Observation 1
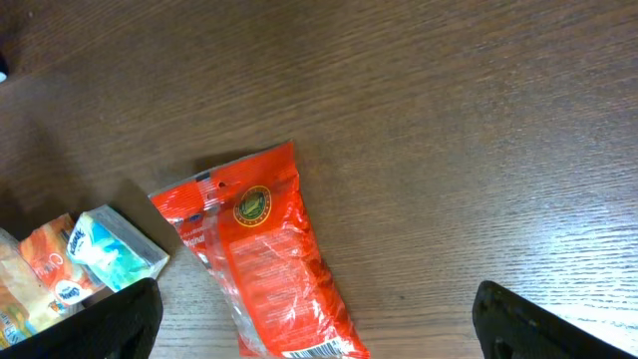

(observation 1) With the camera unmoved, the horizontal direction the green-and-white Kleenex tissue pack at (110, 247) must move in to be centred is right.
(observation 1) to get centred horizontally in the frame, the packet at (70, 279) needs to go right.
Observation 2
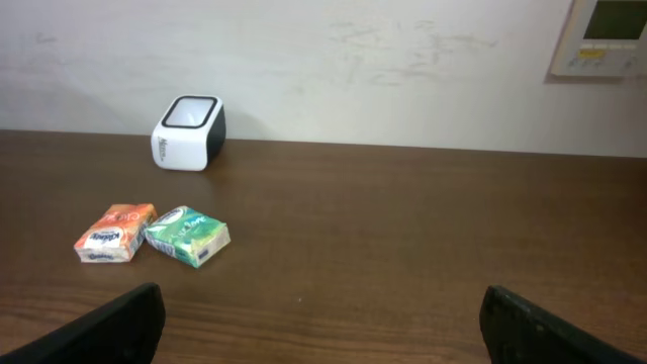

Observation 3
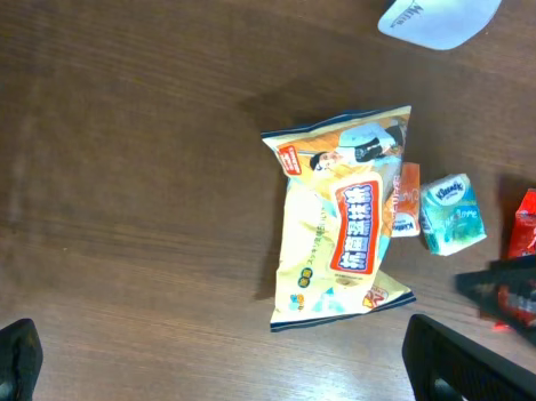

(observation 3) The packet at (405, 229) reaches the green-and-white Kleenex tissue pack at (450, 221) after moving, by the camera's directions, 50 millimetres to the right, 8 millimetres up and 5 millimetres forward.
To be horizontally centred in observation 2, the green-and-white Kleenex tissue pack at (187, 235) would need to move right.
